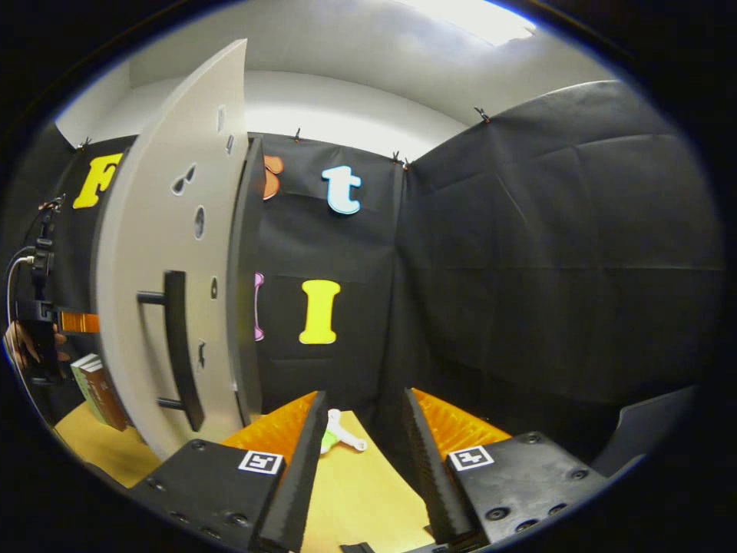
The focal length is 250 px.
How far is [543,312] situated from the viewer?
0.557 meters

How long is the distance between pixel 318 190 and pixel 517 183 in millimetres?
816

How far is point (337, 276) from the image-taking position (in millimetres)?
1080

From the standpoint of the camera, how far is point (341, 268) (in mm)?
1085

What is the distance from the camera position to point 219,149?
260 millimetres

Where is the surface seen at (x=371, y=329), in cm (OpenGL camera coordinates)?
(1.4, -28.9, -116.4)

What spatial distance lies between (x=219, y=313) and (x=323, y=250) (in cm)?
71.2

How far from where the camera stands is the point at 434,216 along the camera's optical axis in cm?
100.5

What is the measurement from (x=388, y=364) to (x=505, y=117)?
136.4cm

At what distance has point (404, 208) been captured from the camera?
1.198m

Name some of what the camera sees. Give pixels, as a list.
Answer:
- table [358,499]
- door [166,253]

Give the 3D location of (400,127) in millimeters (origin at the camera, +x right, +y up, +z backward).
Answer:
(218, 1105, -1318)

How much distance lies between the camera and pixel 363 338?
1.148 m

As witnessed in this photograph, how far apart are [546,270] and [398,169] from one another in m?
1.008

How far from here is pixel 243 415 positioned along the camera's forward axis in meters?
0.407

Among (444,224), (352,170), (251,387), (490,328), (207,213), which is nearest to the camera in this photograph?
(207,213)

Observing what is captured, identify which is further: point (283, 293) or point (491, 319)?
point (283, 293)

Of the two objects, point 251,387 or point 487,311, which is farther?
point 487,311
